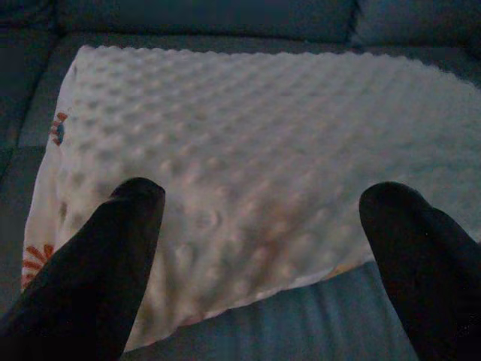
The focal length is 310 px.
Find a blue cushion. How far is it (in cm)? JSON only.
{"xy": [321, 20], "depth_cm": 56.1}
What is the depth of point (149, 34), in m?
0.49
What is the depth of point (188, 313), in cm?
13.6
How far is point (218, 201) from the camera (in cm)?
15.6
